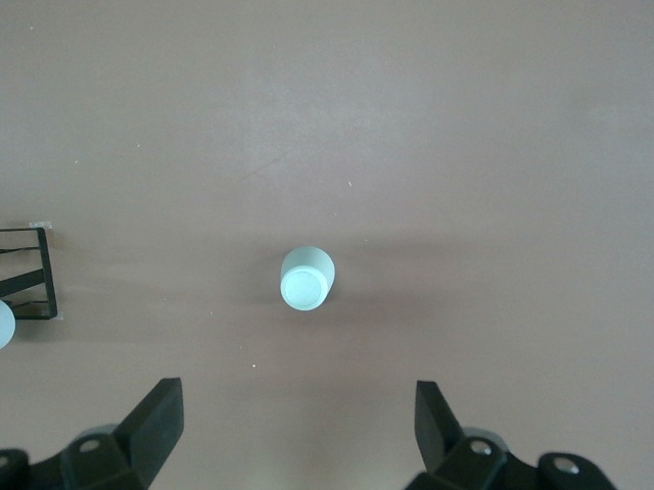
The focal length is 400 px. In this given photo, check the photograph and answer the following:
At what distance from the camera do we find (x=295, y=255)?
1.706 ft

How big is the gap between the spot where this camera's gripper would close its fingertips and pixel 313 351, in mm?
421

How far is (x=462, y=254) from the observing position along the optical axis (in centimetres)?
54.7

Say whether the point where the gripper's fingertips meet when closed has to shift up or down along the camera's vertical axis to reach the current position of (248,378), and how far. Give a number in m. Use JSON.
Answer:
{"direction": "down", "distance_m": 0.135}

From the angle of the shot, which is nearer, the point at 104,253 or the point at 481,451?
the point at 481,451

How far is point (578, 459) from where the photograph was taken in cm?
9.7

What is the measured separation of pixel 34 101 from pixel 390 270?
1.723 feet

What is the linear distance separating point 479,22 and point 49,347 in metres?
0.744

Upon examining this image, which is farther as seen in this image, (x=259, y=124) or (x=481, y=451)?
(x=259, y=124)

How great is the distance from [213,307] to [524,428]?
1.638 feet

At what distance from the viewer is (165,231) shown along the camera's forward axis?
54.5cm

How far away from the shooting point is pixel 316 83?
0.509 metres

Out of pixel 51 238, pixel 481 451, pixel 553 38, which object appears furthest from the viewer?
pixel 51 238

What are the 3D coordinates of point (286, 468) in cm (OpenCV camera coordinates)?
(-6.6, 34.3, 60.8)

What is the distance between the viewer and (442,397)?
0.131 m

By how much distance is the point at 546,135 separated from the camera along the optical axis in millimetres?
518

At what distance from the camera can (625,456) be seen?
23.61 inches

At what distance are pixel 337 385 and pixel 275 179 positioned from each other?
31.2 centimetres

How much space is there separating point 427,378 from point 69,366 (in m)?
0.529

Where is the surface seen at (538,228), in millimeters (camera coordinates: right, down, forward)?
(286, -25, 540)

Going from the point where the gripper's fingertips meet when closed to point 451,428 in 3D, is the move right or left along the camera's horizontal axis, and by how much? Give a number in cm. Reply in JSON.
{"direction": "right", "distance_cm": 4.6}

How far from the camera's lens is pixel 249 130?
52.0 cm

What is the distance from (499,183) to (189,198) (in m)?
0.419

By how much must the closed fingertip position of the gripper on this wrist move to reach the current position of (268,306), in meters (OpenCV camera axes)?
(-0.076, 0.026, 0.399)

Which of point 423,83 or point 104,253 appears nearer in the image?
point 423,83

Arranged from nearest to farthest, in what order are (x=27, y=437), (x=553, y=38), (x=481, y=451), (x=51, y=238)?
(x=481, y=451), (x=553, y=38), (x=51, y=238), (x=27, y=437)

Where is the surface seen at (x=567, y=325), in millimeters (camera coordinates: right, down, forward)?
(342, 113, 564)
